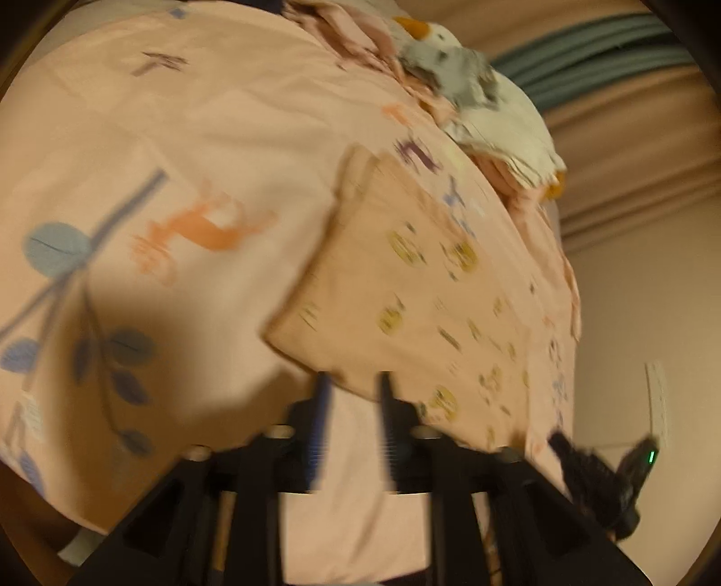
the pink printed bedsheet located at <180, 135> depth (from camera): 12.4 cm
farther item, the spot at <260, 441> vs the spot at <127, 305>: the spot at <127, 305>
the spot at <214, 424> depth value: 10.9 cm
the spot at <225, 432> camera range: 11.1 cm
